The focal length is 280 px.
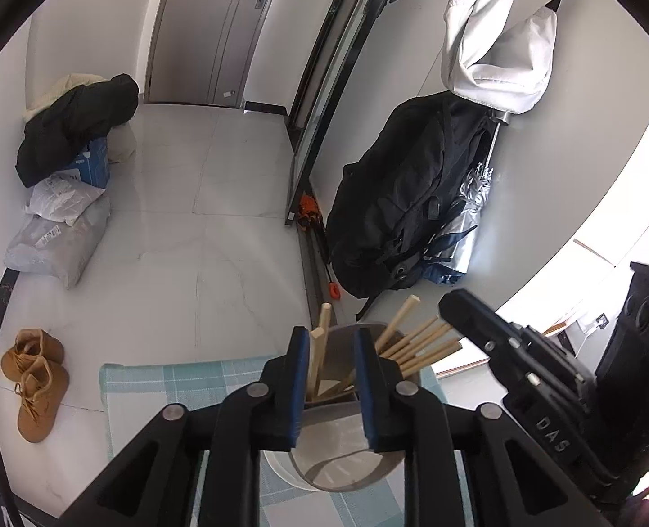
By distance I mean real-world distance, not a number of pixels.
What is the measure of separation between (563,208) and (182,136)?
5.931ft

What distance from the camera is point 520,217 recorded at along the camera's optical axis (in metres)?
0.367

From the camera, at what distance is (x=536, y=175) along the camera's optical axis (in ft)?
1.086

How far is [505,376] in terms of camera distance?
0.313 feet

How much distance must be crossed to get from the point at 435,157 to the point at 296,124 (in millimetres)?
1827

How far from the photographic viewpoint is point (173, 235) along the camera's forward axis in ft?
3.019

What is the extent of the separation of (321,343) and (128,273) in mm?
887

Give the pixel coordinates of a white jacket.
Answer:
(497,40)

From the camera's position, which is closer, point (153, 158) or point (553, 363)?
point (553, 363)

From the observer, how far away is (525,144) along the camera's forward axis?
342 millimetres

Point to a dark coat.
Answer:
(74, 123)

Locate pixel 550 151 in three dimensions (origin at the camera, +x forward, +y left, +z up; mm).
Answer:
(299, -350, 178)

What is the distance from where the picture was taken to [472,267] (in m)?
0.465

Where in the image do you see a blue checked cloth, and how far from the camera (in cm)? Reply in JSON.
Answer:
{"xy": [151, 395], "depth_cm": 23.6}

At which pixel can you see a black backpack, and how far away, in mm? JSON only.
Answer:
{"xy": [399, 205], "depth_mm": 436}

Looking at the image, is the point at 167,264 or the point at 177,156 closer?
the point at 167,264

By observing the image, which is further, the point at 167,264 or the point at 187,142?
the point at 187,142

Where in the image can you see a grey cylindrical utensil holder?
(331, 452)

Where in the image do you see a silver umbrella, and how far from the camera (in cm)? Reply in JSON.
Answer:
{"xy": [470, 215], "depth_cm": 41.7}

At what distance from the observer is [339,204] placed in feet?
2.211

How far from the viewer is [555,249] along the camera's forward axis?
307 mm

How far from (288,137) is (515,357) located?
1984 millimetres

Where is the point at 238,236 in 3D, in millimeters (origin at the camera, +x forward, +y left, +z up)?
(1028, 330, 104)
